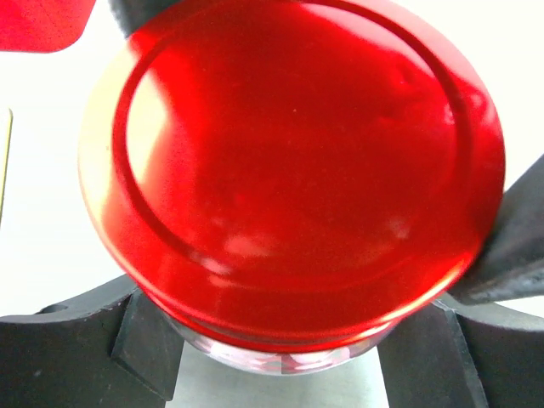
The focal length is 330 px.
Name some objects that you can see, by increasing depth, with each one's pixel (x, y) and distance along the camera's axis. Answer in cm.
1. red object: [280, 176], 5.0 cm
2. red object: [26, 25], 20.4 cm

